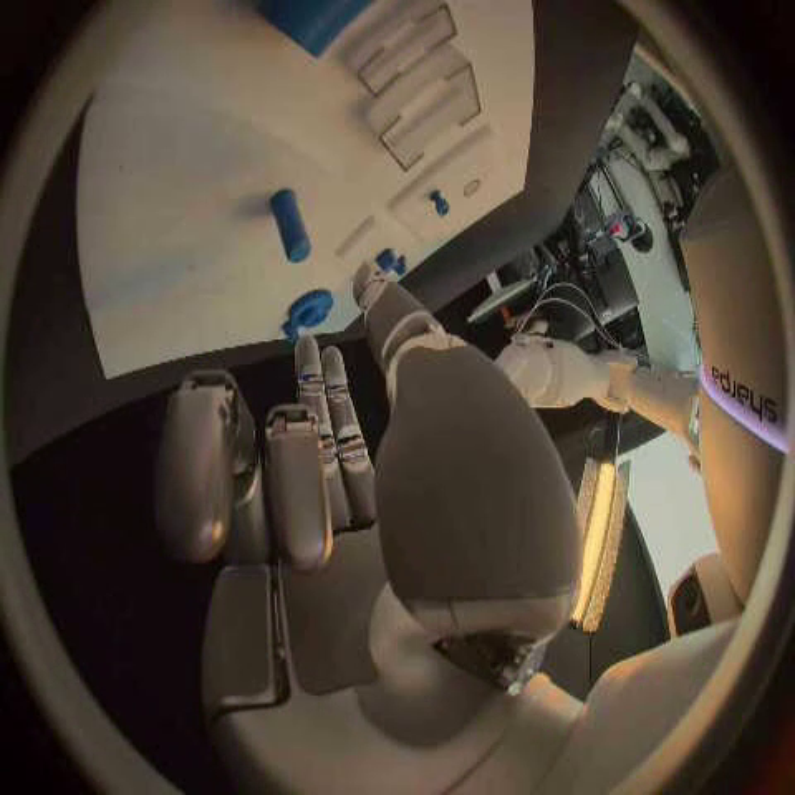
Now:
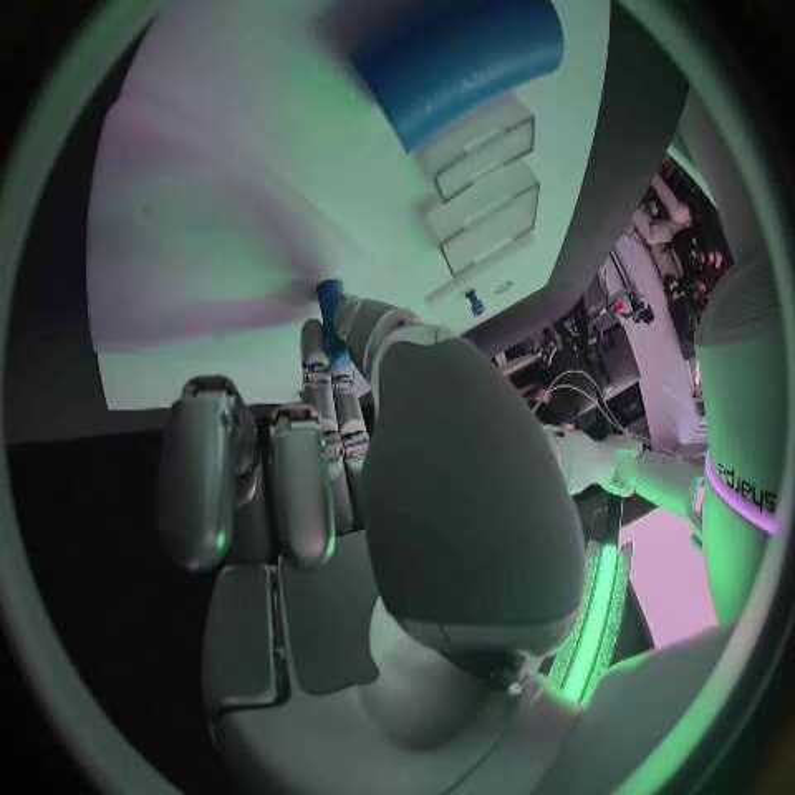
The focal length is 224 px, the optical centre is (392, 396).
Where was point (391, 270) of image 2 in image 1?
[344, 177]
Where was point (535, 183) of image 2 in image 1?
[467, 63]
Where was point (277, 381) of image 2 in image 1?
[254, 314]
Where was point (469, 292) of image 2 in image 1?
[433, 193]
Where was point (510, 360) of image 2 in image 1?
[505, 285]
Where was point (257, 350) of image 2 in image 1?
[231, 281]
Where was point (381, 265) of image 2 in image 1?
[333, 173]
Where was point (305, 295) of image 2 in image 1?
[265, 215]
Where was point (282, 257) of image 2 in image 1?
[237, 181]
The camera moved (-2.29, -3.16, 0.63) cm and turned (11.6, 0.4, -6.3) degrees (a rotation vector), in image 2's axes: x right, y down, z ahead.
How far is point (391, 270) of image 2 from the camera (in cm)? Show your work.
Match in image 1: (344, 177)
Lens distortion: too large to triangulate
Depth ≈ 14.9 cm
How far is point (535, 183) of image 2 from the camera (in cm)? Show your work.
Match in image 1: (467, 63)
Lens distortion: too large to triangulate
Depth ≈ 8.4 cm
